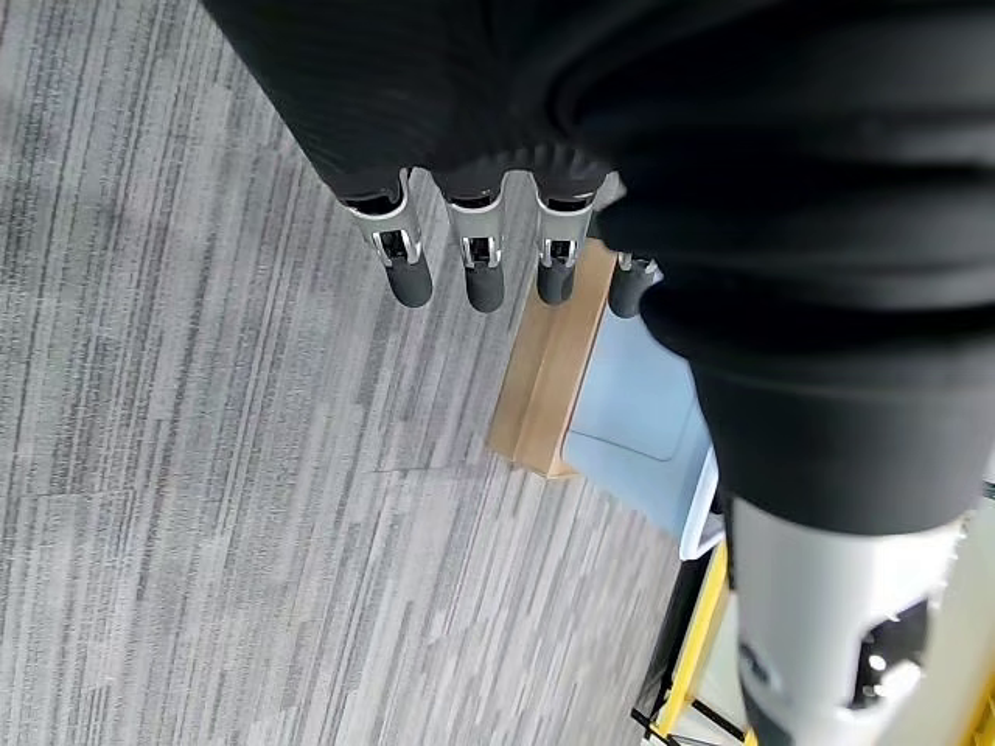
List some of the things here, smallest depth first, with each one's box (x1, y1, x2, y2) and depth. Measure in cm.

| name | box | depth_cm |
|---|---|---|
| light blue plastic bin | [563, 309, 723, 560] | 74.5 |
| brown cardboard box | [488, 238, 616, 477] | 84.1 |

